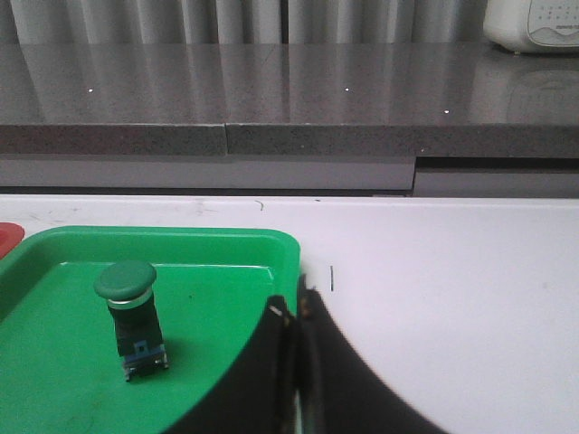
Input: camera to the surface at (137, 108) distance pls
Measure in centimetres. Reply in plain English.
Output: The depth at the surface at (137, 108) is 57.8 centimetres.
Input: I'd like to know which is nearer the camera: the surface at (154, 227) or the surface at (563, 205). Reply in plain English.
Output: When the surface at (154, 227) and the surface at (563, 205) are compared by distance to the camera, the closer is the surface at (154, 227).
Input: Camera-to-surface at (516, 162) range? Measure in centimetres. Reply in plain English.
Output: By my estimate, the surface at (516, 162) is 53.0 centimetres from the camera.
